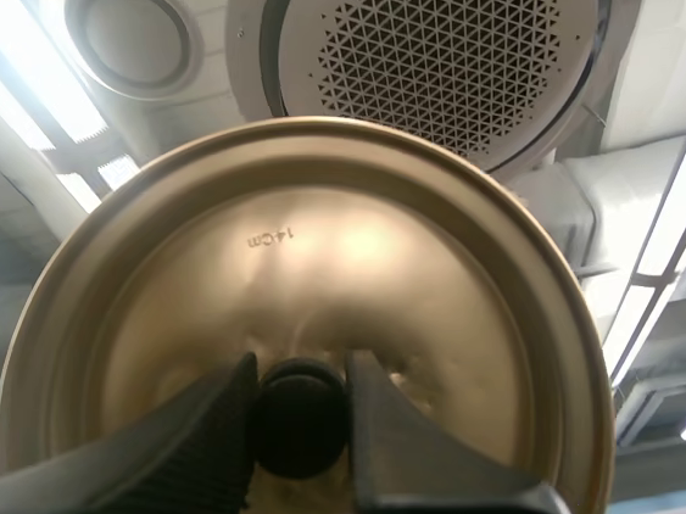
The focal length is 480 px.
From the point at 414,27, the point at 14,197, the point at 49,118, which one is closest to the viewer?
the point at 414,27

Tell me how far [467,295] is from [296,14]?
41.56 inches

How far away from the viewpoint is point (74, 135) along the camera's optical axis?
128.5cm

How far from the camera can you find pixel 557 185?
2.116 meters

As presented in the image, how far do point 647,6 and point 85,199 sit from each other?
1.774m

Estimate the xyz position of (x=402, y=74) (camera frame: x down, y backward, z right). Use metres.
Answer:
(-0.460, -1.185, 0.151)

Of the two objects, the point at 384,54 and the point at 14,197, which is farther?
the point at 14,197

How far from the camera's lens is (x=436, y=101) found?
49.40 inches

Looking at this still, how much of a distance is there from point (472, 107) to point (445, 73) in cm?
14.1

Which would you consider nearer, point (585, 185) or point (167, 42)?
point (167, 42)

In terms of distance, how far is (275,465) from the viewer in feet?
0.390

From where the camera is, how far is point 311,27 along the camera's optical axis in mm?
1068

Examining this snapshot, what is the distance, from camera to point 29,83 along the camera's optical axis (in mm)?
1163

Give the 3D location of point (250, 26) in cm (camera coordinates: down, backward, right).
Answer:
(-52.1, -106.1, -20.9)

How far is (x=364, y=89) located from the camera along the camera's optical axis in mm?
1203

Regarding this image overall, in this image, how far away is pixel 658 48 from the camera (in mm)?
1571

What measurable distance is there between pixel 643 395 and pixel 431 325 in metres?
4.780

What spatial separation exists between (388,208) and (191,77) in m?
1.192

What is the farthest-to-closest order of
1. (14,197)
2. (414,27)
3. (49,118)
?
(14,197) > (49,118) > (414,27)

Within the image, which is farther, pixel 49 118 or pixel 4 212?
pixel 4 212

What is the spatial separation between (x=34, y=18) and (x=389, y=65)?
32.44 inches

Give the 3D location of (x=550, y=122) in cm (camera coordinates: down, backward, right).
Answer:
(-39.6, -137.0, 60.9)

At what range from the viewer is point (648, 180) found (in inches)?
79.57
